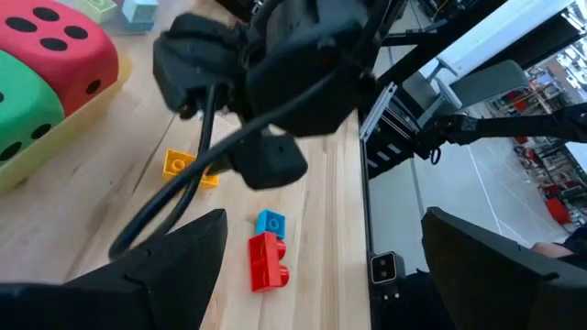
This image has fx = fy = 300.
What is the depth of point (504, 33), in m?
3.35
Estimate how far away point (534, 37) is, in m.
3.37
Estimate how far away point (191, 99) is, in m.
0.20
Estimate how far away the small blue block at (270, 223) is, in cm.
38.3
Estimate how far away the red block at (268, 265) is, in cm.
33.8
